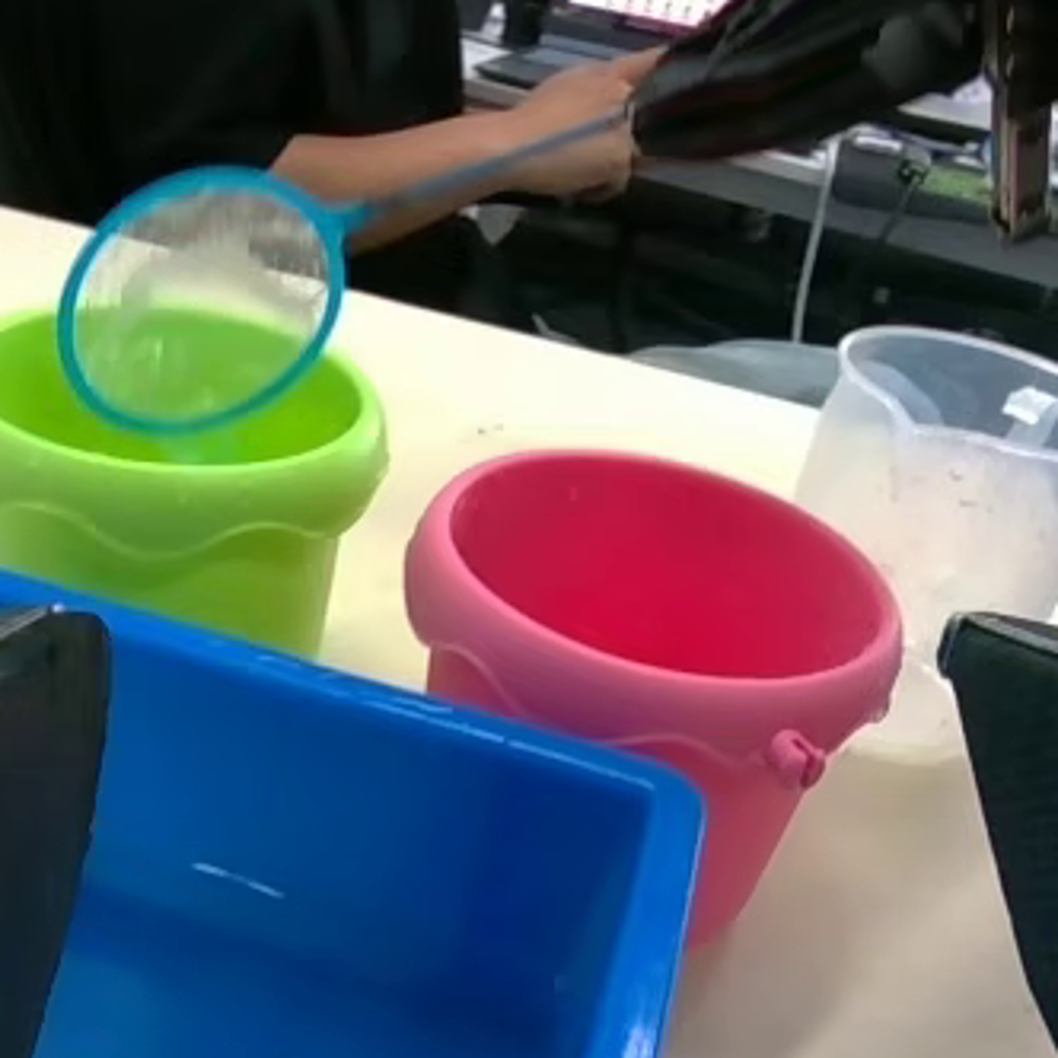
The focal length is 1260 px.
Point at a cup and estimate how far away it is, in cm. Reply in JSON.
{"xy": [215, 527], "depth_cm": 28.9}
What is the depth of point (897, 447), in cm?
33.5
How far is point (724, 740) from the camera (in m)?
0.25
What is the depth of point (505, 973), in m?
0.26
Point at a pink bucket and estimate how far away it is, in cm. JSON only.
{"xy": [654, 607], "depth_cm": 34.2}
